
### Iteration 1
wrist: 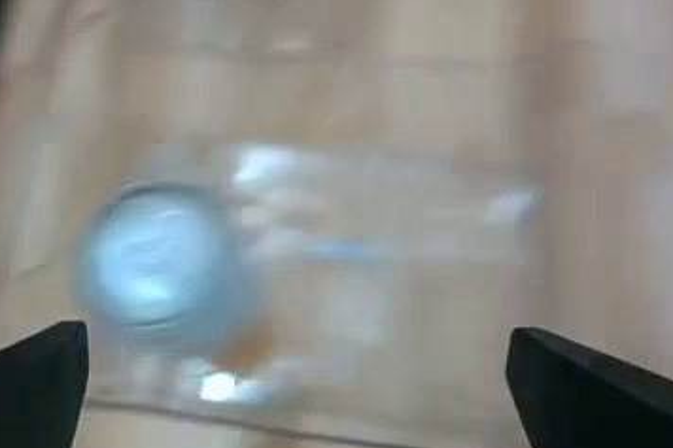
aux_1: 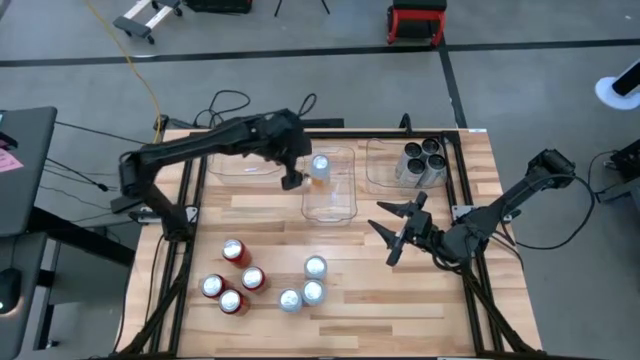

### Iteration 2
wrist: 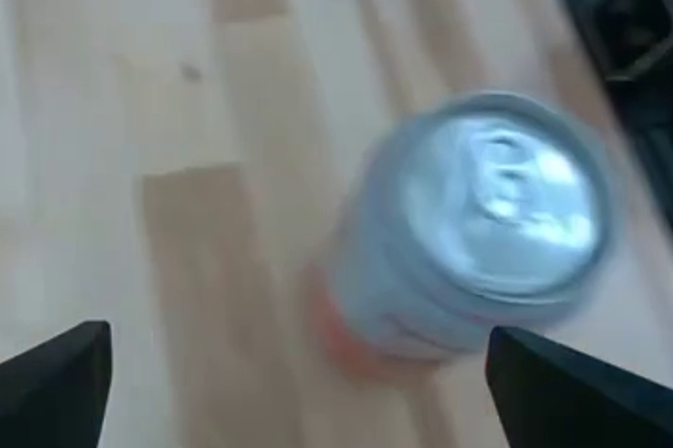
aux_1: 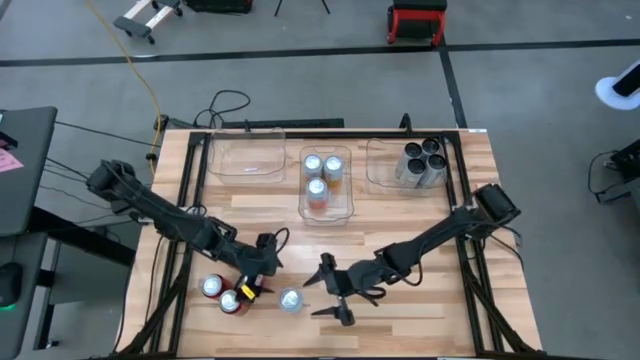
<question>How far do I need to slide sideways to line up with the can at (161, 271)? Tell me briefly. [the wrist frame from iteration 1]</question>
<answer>3.8 cm to the left, approximately.</answer>
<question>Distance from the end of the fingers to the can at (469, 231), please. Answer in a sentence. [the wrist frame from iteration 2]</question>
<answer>The fingertips are 5.8 cm from the can at (469, 231).</answer>
